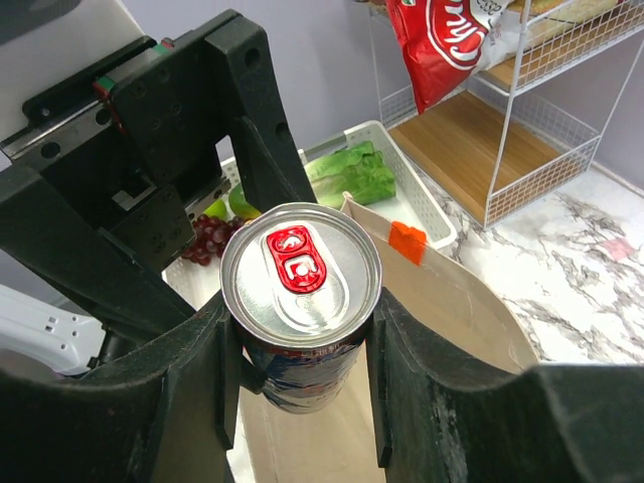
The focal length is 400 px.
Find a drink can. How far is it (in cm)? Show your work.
Pixel: (303, 272)
Edges: (241, 332), (380, 273)
Size in pixels = sqrt((380 - 241)**2 + (332 - 273)**2) = 151 px
Physical size ~ 4.6 cm
Distance from the camera = focal length * physical size / size in pixels = 400 * 4.6 / 151 = 12.2 cm
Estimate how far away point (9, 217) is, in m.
0.106
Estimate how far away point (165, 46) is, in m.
0.137
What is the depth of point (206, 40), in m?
0.139
